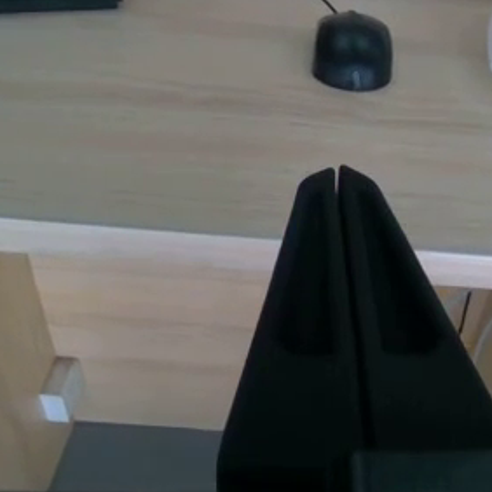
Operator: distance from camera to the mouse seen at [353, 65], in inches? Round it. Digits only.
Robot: 14
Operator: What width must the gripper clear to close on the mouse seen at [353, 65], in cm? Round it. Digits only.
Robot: 5
